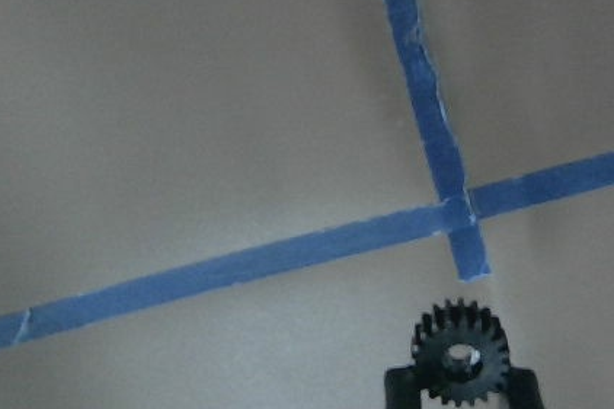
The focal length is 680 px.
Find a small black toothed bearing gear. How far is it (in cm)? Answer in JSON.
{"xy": [459, 341], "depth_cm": 14.9}
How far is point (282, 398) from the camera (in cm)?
21.4
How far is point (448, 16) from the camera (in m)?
0.189
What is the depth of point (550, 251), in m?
0.203
